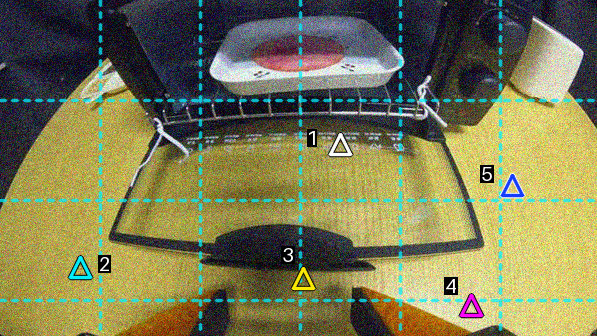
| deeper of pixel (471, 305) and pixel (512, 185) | pixel (512, 185) |
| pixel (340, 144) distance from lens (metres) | 0.256 |
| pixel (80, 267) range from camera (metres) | 0.201 |
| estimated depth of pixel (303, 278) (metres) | 0.189 |
